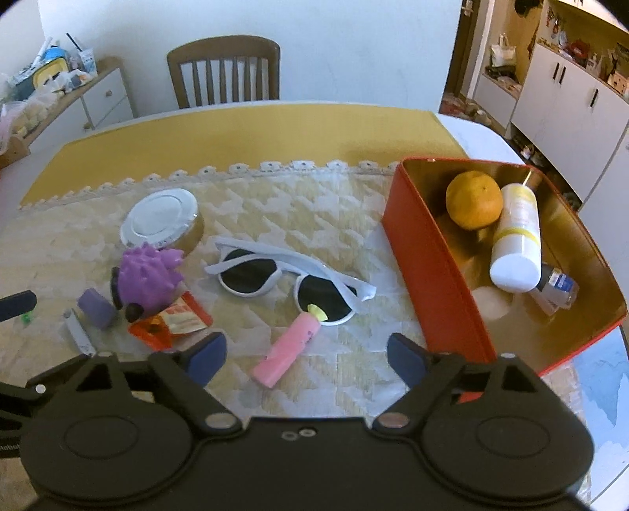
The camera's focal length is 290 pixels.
Of the two upright gridlines in a rule-of-thirds overlay, which one, right or left, is more distant from the round silver-lidded tin at 163,220?
(A) right
(B) left
Answer:
A
If this image were shown on a transparent display and viewed from its front, is the red wrapper to the left or right of the white bottle at 515,240?
(A) right
(B) left
Answer:
B
On a centred gripper, which side is a bumper pad against the purple spiky toy least needed, right or left?
(A) left
(B) right
Answer:
B
Turned a quarter turn clockwise, would the white bottle at 515,240 sit above the nail clipper in the picture?
(A) no
(B) yes
Answer:
A
